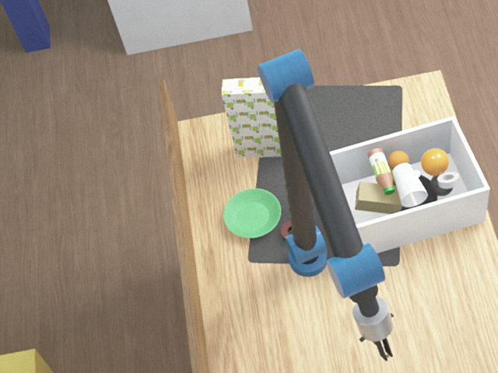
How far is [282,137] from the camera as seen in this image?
2.134 m

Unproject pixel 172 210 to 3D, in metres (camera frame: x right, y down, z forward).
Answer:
(-0.313, 0.097, 3.949)

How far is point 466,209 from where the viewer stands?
264.5 centimetres

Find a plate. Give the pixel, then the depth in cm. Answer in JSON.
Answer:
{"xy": [252, 213], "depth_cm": 284.0}

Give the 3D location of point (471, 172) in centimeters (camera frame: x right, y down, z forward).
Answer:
(61.8, -4.0, 268.9)

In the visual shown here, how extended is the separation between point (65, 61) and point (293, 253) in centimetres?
223.3

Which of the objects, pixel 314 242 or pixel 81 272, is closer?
pixel 314 242

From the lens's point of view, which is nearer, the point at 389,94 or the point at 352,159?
the point at 352,159

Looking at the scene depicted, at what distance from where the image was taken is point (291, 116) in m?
1.936

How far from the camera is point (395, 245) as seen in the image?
2707mm

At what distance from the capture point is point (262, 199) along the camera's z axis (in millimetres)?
2855

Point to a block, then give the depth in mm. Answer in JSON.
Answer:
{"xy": [377, 199], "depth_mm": 2681}

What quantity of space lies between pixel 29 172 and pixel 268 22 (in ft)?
4.208

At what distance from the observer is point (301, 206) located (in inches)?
94.36

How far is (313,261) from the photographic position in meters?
2.685

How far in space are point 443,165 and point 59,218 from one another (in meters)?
1.882

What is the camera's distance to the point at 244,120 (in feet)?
9.171

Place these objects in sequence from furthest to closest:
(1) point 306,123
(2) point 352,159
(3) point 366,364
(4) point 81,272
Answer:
(4) point 81,272 → (2) point 352,159 → (3) point 366,364 → (1) point 306,123

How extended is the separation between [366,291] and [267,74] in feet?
1.565
